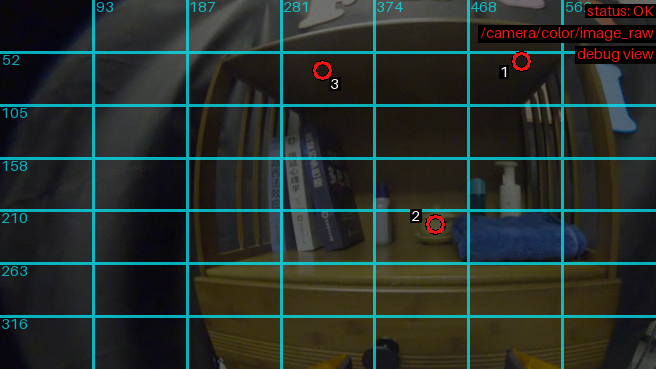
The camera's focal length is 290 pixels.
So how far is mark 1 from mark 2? 379 mm
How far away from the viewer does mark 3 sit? 508 mm
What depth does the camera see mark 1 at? 377 mm
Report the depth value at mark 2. 503 mm
